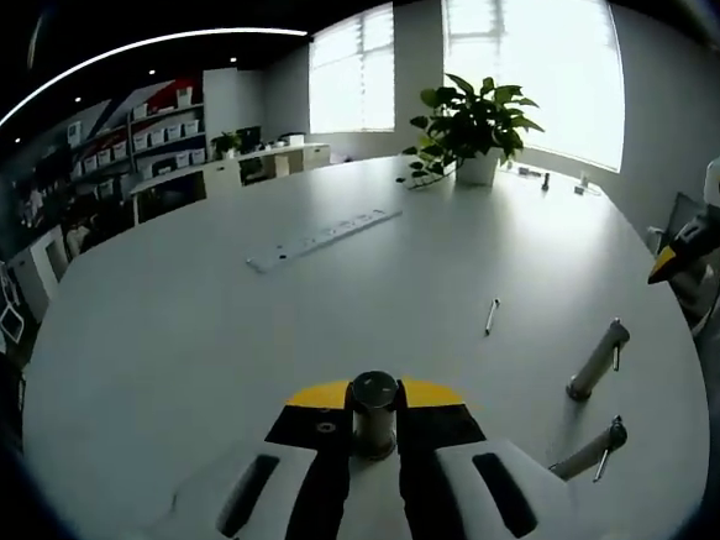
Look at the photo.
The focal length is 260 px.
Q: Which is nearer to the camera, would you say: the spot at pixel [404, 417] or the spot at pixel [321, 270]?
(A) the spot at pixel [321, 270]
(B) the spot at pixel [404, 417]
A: (B) the spot at pixel [404, 417]
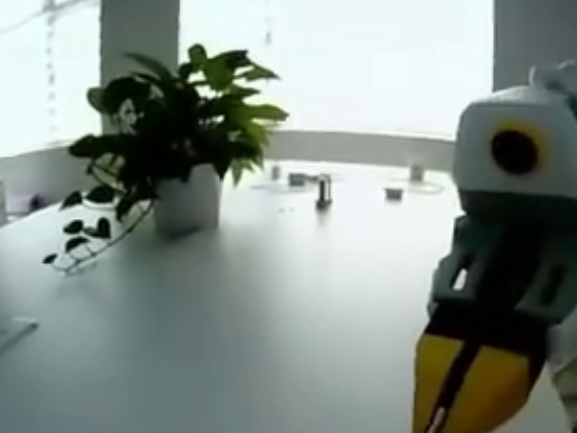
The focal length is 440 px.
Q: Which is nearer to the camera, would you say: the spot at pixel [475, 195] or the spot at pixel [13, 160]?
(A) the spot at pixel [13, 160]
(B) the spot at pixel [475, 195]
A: (B) the spot at pixel [475, 195]
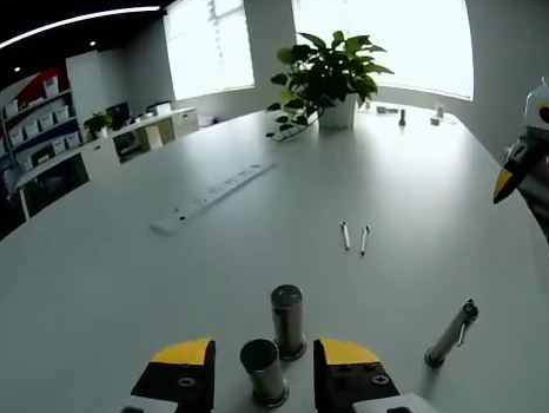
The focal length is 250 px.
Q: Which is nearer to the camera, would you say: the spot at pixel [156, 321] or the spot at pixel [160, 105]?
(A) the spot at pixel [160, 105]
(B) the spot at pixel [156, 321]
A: (B) the spot at pixel [156, 321]
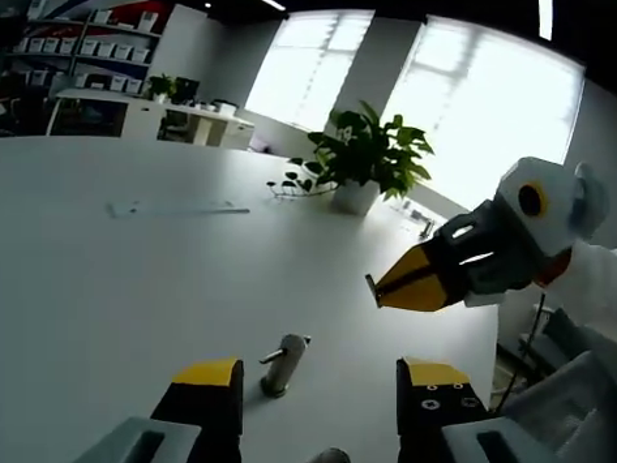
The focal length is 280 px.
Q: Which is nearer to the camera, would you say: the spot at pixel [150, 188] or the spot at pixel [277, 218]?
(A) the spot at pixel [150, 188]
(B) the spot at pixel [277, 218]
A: (A) the spot at pixel [150, 188]
